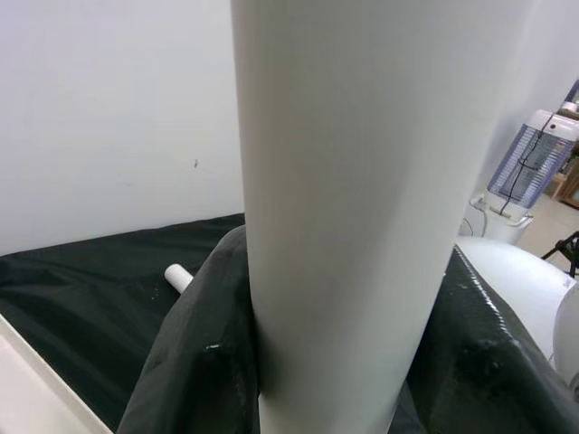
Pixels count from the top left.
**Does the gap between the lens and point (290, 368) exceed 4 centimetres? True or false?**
true

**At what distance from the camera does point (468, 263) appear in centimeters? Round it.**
7 centimetres

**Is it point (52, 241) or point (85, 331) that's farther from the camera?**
point (52, 241)

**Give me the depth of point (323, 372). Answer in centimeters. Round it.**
6 centimetres

